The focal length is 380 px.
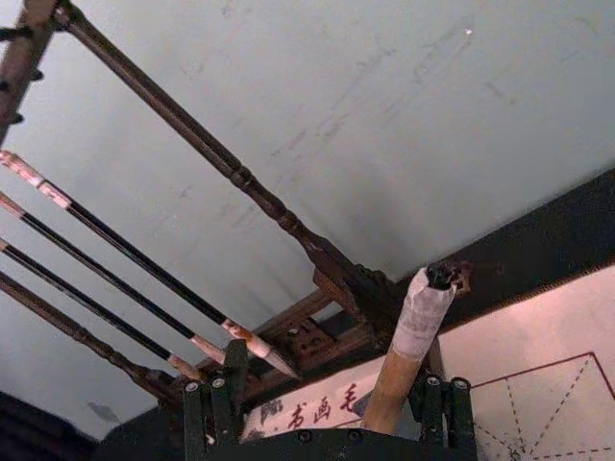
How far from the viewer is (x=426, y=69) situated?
28.2cm

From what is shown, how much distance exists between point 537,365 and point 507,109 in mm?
185

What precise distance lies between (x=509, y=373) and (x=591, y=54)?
222 mm

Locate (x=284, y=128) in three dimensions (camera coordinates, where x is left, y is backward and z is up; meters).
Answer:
(0.018, -0.329, 0.089)

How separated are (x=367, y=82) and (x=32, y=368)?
2.639 ft

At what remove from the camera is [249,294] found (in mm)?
471

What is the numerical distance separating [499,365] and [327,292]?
0.406 ft

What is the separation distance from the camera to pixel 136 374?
37.1 centimetres

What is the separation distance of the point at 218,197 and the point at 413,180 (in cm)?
19.3

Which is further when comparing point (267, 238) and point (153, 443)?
point (153, 443)

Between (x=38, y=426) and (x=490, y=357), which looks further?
(x=38, y=426)

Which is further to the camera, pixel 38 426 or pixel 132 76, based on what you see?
pixel 38 426

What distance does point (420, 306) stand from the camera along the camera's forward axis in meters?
0.140

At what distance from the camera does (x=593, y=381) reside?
0.204m

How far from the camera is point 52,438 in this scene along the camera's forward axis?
823mm

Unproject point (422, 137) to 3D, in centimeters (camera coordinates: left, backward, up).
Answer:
(-9.7, -31.3, 7.7)

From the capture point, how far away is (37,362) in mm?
698

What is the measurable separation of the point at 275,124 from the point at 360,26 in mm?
103

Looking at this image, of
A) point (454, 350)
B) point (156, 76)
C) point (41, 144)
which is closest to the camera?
point (454, 350)

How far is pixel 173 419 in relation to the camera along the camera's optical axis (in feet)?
1.235

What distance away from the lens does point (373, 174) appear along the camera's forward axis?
34.1 centimetres

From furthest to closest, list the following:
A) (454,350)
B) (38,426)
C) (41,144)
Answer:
(38,426), (41,144), (454,350)

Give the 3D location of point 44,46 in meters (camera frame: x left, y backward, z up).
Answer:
(0.146, -0.210, 0.104)
